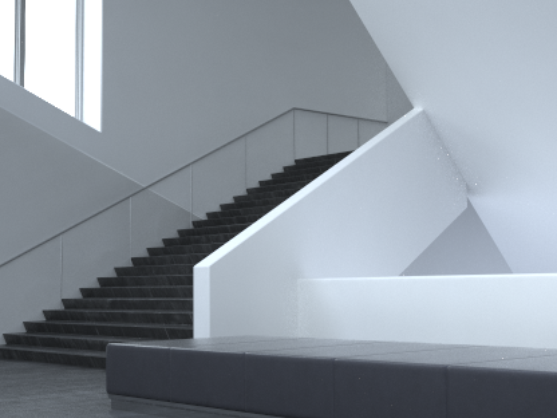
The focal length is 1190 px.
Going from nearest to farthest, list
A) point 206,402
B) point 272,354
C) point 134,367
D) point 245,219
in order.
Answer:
point 272,354, point 206,402, point 134,367, point 245,219

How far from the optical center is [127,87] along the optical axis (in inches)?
861

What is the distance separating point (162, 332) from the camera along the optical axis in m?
16.1

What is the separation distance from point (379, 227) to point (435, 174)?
2.14m

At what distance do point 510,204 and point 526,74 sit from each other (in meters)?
4.45

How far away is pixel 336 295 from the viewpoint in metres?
14.6

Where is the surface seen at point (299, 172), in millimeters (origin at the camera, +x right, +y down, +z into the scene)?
(420, -736, 23829)

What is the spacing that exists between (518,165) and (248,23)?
330 inches

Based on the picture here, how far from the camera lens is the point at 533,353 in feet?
26.0

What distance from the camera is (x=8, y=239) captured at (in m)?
19.9

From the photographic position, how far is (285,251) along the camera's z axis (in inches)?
594

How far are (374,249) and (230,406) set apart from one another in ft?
26.6

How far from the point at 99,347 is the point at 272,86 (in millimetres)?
9436

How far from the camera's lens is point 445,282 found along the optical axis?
12872 mm

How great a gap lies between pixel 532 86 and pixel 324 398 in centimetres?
845

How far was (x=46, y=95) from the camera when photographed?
2129cm

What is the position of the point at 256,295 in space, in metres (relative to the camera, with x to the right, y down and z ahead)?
(-0.25, 1.03, 14.51)

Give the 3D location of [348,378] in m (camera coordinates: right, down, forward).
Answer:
(0.47, 1.12, 7.95)

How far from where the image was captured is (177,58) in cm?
2282

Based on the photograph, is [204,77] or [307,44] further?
[307,44]

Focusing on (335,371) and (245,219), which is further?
(245,219)

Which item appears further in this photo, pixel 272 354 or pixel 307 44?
pixel 307 44

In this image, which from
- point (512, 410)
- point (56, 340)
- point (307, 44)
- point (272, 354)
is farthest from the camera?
point (307, 44)
